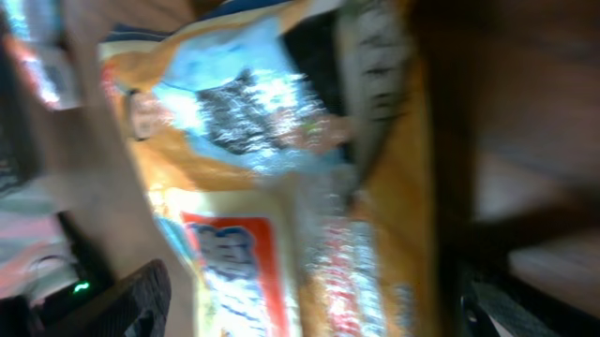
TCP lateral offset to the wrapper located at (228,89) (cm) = 1.7 to the left
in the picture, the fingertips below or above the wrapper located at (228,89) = below
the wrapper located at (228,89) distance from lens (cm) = 7.5
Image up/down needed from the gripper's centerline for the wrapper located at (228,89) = up
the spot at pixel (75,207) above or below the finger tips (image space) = above
